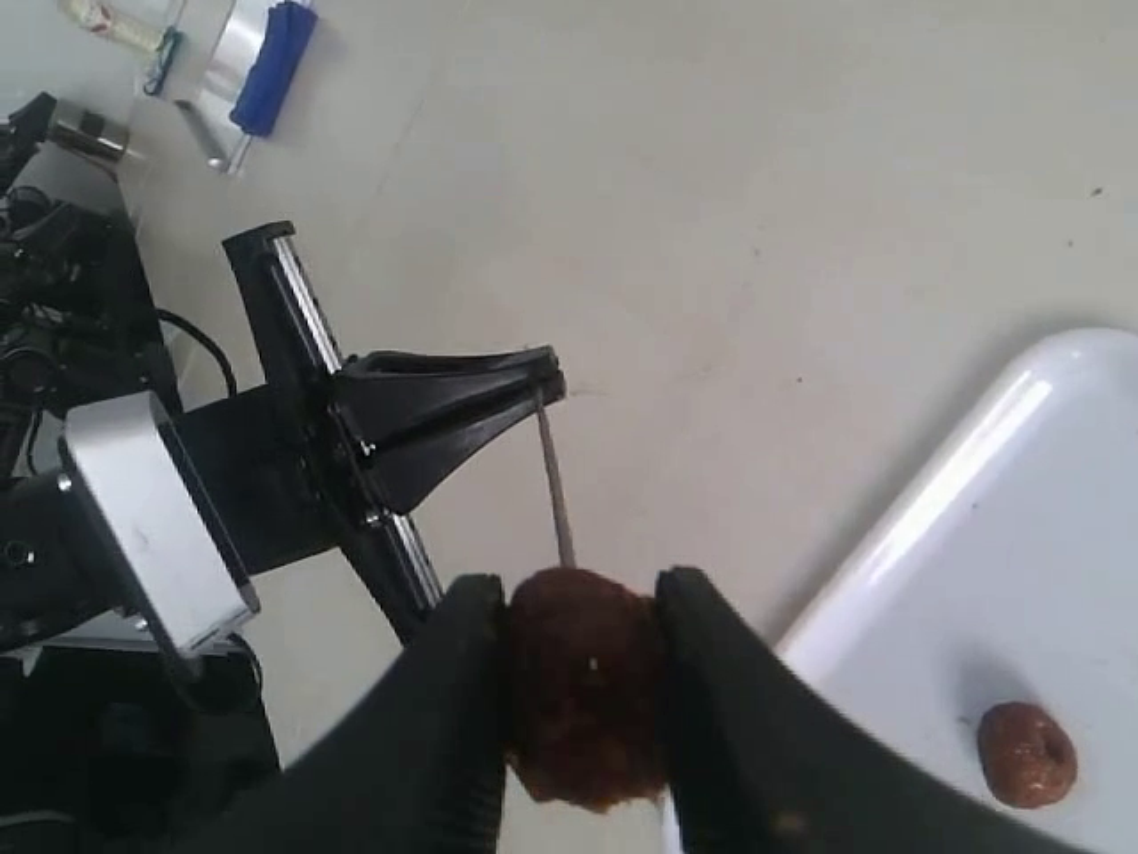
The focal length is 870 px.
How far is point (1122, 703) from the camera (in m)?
0.26
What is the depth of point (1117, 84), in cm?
31.5
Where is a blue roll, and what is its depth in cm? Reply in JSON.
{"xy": [276, 43], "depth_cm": 104.5}
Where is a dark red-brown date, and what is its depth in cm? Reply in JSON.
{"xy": [585, 684], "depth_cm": 10.2}
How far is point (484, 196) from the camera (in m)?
0.64
